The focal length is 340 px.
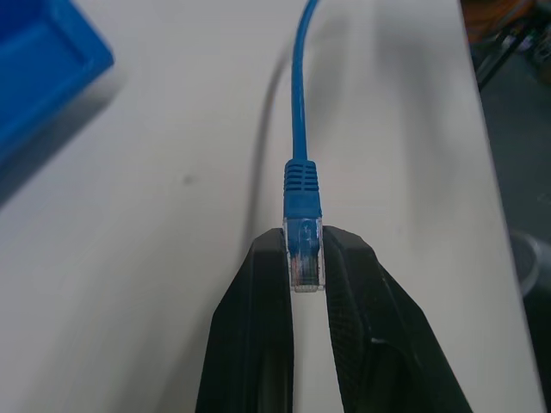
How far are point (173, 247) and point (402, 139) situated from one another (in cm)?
14.4

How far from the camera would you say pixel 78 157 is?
0.15 meters

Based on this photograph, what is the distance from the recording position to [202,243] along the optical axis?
5.60 inches

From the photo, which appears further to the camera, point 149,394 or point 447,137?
point 447,137

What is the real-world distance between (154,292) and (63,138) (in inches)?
3.50

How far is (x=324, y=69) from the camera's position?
0.22m

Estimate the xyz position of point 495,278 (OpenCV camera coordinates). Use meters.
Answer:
(0.105, 0.034, 0.160)

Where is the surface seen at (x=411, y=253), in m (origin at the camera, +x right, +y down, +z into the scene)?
(0.064, 0.021, 0.159)

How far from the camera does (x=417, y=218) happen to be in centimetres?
17.1

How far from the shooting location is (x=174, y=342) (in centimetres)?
11.8

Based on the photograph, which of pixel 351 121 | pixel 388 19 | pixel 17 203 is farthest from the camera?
pixel 388 19

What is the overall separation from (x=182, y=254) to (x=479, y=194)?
6.46 inches

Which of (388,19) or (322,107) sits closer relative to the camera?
(322,107)

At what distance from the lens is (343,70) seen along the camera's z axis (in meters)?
0.23

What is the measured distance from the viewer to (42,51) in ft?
0.43

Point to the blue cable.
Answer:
[299,128]

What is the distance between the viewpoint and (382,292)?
0.07m

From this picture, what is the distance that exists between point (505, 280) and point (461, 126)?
107 millimetres
